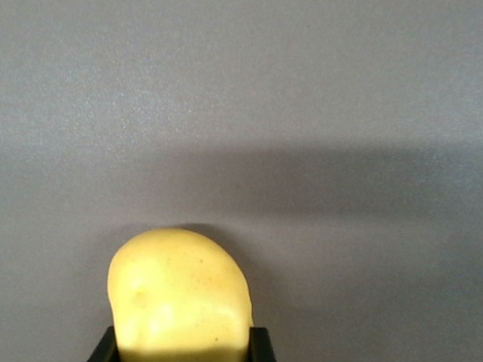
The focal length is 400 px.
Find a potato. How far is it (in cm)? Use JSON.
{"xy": [178, 324], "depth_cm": 13.5}
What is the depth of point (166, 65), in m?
0.156
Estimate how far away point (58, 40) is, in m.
0.158
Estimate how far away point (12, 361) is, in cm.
18.0
